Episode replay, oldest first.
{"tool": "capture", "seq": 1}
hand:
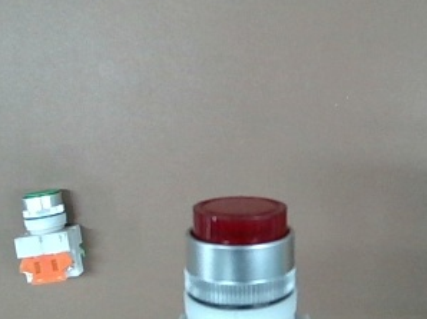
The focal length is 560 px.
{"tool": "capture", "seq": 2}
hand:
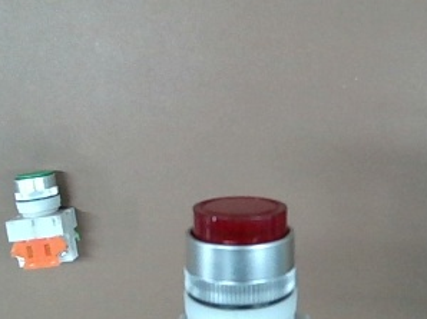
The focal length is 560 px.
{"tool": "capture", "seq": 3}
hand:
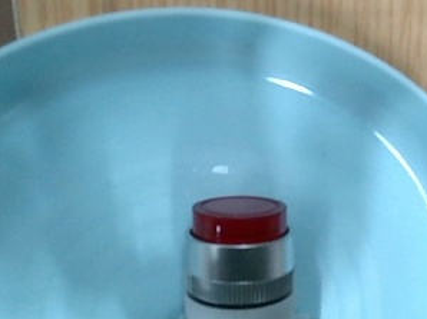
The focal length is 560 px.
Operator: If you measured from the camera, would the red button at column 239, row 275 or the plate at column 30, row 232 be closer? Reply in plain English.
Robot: Of the red button at column 239, row 275 and the plate at column 30, row 232, the camera is closer to the red button.
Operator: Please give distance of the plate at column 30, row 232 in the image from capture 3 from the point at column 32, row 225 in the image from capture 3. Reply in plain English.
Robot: The distance from the plate at column 30, row 232 in the image from capture 3 to the point at column 32, row 225 in the image from capture 3 is 0.2 centimeters.
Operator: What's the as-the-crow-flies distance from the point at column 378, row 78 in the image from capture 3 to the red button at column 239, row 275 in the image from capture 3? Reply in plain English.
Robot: The point at column 378, row 78 in the image from capture 3 and the red button at column 239, row 275 in the image from capture 3 are 5.8 centimeters apart.
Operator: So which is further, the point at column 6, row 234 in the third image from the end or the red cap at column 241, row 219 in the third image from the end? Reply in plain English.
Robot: Between the point at column 6, row 234 in the third image from the end and the red cap at column 241, row 219 in the third image from the end, the object deeper in the scene is the point at column 6, row 234 in the third image from the end.
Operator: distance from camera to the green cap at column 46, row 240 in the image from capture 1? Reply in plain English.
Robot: The estimated depth of the green cap at column 46, row 240 in the image from capture 1 from the camera is 39.7 centimeters.
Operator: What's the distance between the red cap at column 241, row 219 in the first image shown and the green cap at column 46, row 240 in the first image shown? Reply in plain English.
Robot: Taking depth into account, the red cap at column 241, row 219 in the first image shown and the green cap at column 46, row 240 in the first image shown are 29.7 centimeters apart.
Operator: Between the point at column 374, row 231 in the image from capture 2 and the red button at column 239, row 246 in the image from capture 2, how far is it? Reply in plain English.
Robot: The distance from the red button at column 239, row 246 in the image from capture 2 to the point at column 374, row 231 in the image from capture 2 is 28.4 centimeters.
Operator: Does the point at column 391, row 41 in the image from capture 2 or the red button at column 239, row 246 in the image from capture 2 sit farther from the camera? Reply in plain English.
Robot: In terms of distance to the camera, between the point at column 391, row 41 in the image from capture 2 and the red button at column 239, row 246 in the image from capture 2 the larger belongs to the point at column 391, row 41 in the image from capture 2.
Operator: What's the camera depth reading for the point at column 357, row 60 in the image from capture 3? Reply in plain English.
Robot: The distance between the camera and the point at column 357, row 60 in the image from capture 3 comes out to 12.8 centimeters.
